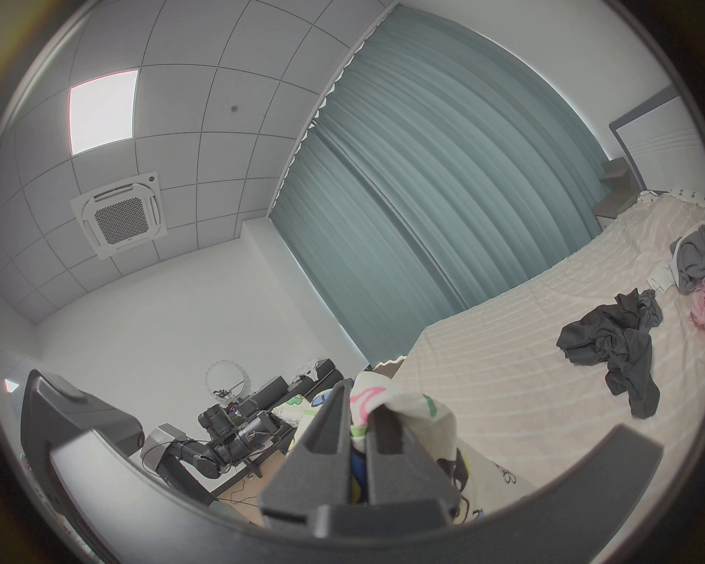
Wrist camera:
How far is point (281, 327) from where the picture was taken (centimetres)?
Approx. 255.0 centimetres
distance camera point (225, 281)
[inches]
Approx. 95.1 inches
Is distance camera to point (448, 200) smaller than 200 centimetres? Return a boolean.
True
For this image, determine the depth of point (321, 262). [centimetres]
Approx. 251.2 centimetres
